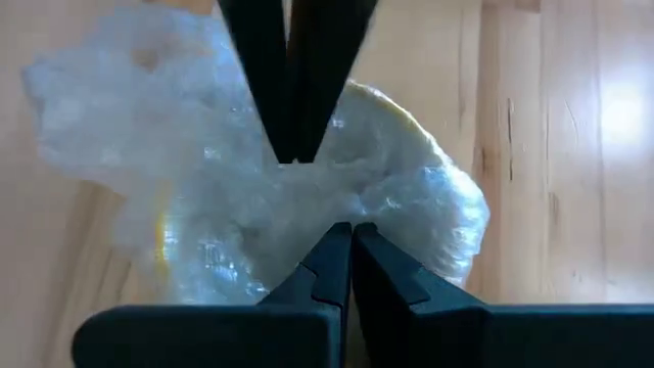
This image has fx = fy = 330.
Which sits closer to the camera, pixel column 463, row 16 or pixel column 471, row 333, in this frame?
Pixel column 471, row 333 is nearer.
Which is closer: the wrap @ column 342, row 209, pixel column 565, row 65?
That's the wrap @ column 342, row 209.
Using depth, how far is the wrap @ column 342, row 209 from pixel column 547, row 333 (centimeters)?
8cm or so.
Compute the depth of pixel column 547, row 333 in camera coordinates. Measure in centimeters.
It's 4cm away.
Pixel column 463, row 16 and pixel column 471, row 333: distance (centimeters)?
It's about 20cm.
